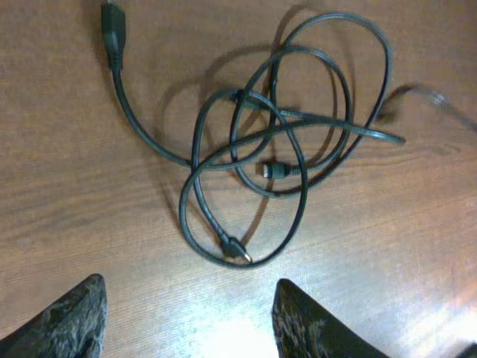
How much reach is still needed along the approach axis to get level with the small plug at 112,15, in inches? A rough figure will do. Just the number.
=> 7
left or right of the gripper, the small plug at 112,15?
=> left
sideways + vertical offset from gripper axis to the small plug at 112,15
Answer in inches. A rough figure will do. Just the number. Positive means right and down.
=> (-2, -3)
